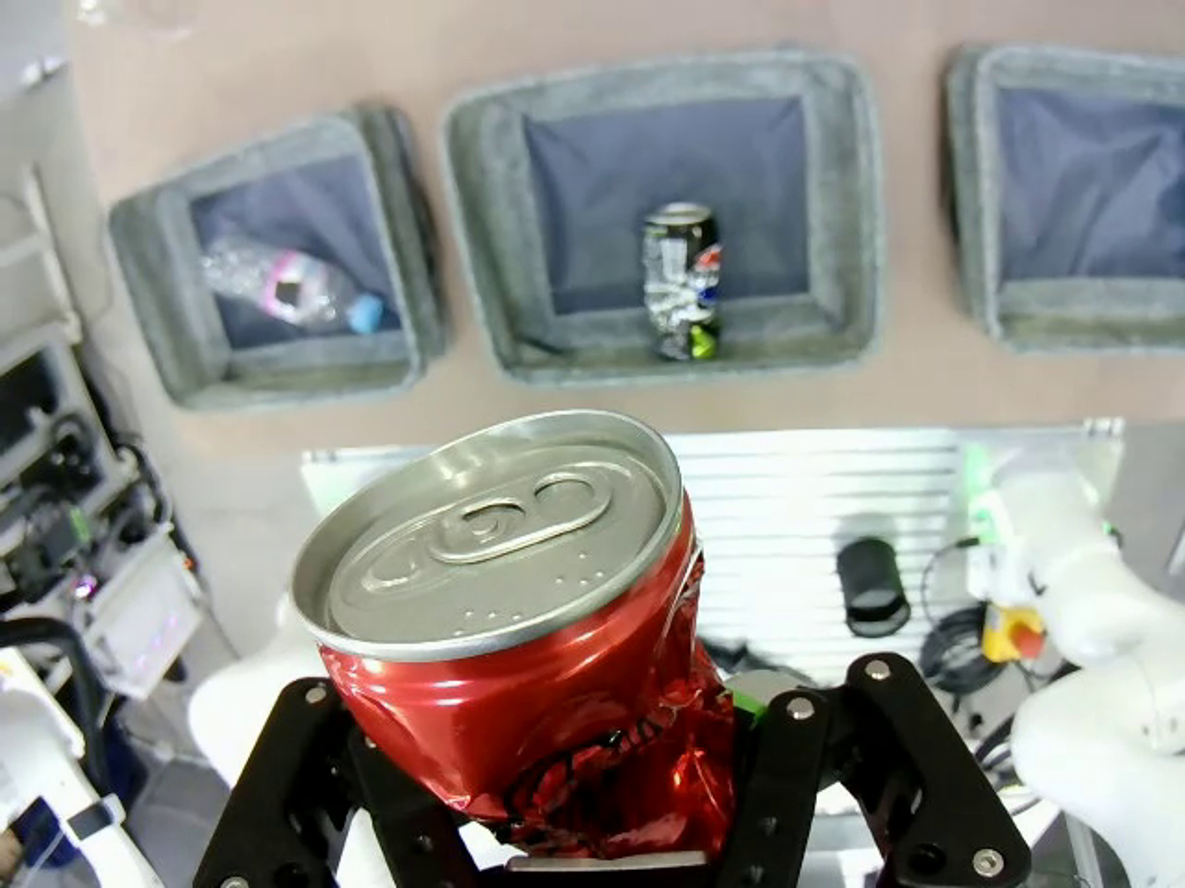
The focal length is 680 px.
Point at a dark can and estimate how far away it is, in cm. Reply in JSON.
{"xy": [680, 239], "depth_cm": 45.1}
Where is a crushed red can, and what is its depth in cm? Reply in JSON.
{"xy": [495, 600], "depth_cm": 9.2}
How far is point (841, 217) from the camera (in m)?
0.454
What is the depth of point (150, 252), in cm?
52.5
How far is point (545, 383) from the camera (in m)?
0.500
